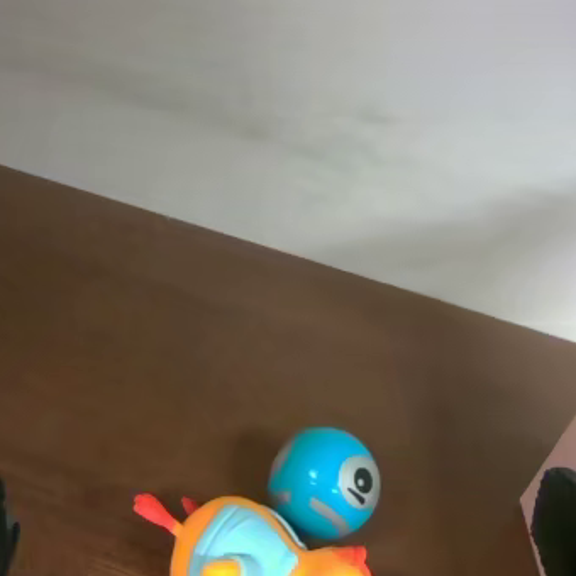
What would it take, sideways and vertically, for the arm to point at the orange-and-blue duck toy at x=246, y=568? 1.3 centimeters to the left, 11.9 centimeters down.
From the tips of the fingers, how far is it to the blue ball at x=324, y=473? 18.4 centimeters.
How much further along its pointing direction must the tool tip go to reach the level of the orange-and-blue duck toy at x=246, y=568? 8.1 centimeters.
